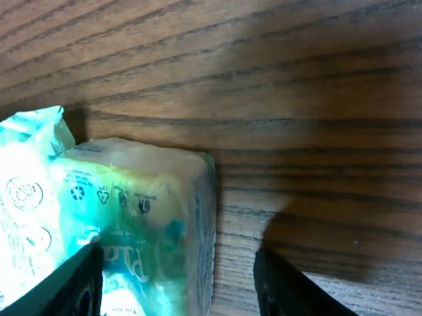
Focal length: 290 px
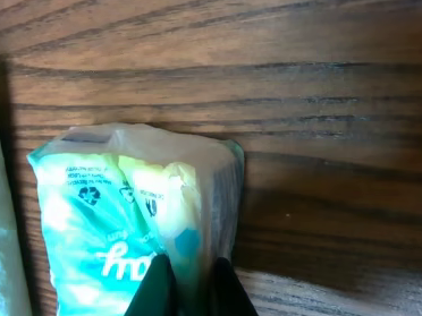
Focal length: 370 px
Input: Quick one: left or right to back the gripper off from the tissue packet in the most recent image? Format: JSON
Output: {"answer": "right"}
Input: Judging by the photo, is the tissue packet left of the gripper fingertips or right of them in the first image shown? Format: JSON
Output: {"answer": "left"}
